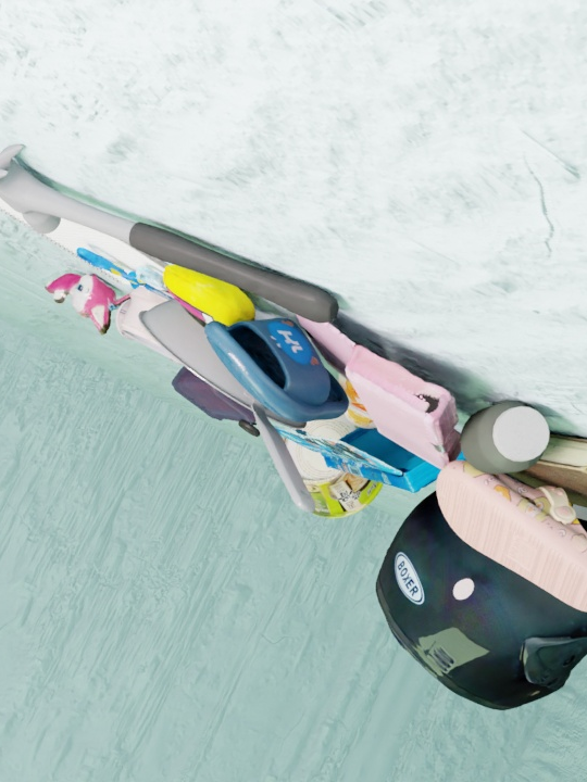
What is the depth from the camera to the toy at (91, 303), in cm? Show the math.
Edge pixels: (46, 285), (108, 329)
Actual span parallel to the image plane ≈ 9.4 cm
Apparent span = √((108 - 46)² + (329 - 285)²) = 76 px
Focal length ≈ 1000 px
Distance from the camera = focal length × actual span / apparent span = 1000 × 9.4 / 76 = 123.7 cm
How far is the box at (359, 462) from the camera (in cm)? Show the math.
Edge pixels: (277, 428), (437, 477)
Actual span parallel to the image plane ≈ 19.8 cm
Apparent span = √((437 - 277)² + (477 - 428)²) = 167 px
Distance from the camera = focal length × actual span / apparent span = 1000 × 19.8 / 167 = 118.6 cm
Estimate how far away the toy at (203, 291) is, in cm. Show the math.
Edge pixels: (162, 279), (255, 313)
Actual span parallel to the image plane ≈ 8.9 cm
Apparent span = √((255 - 162)² + (313 - 279)²) = 99 px
Distance from the camera = focal length × actual span / apparent span = 1000 × 8.9 / 99 = 89.9 cm
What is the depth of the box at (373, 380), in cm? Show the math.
Edge pixels: (297, 320), (457, 414)
Actual span parallel to the image plane ≈ 16.7 cm
Apparent span = √((457 - 297)² + (414 - 320)²) = 186 px
Distance from the camera = focal length × actual span / apparent span = 1000 × 16.7 / 186 = 89.8 cm
